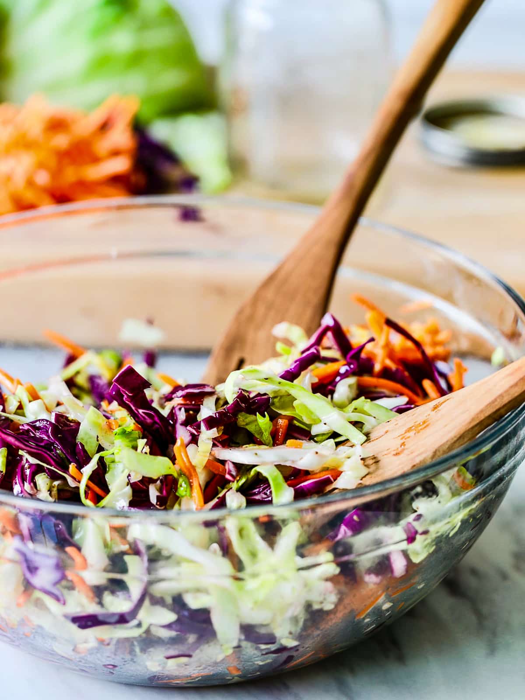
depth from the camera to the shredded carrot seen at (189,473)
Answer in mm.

565 mm

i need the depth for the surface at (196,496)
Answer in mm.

554 mm

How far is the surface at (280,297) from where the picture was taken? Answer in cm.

74.7 cm

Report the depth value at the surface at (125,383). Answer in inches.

23.5 in

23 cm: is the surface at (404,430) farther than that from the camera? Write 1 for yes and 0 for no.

1

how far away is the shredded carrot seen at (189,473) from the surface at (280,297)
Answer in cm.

20.6 cm

